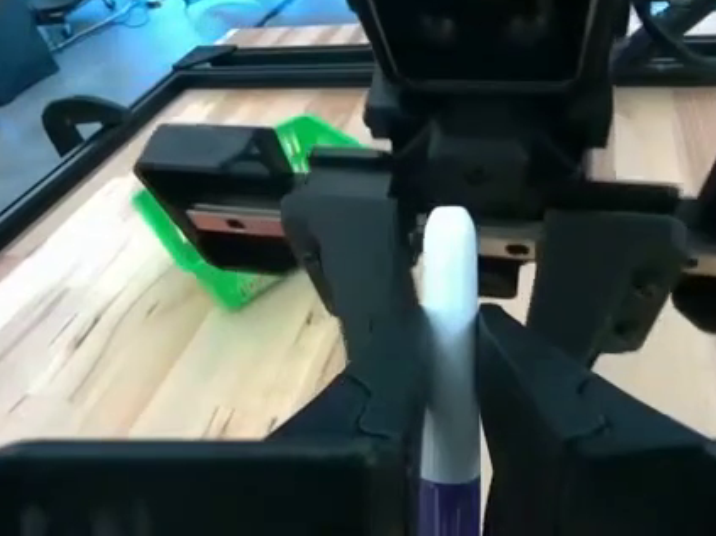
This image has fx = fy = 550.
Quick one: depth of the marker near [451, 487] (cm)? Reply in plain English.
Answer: The z-distance from the camera to the marker near [451, 487] is 9.8 cm.
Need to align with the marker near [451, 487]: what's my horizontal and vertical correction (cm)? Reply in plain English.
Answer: The in-plane displacement between the gripper axis and the marker near [451, 487] amounts to 0.1 cm left and 2.1 cm down.
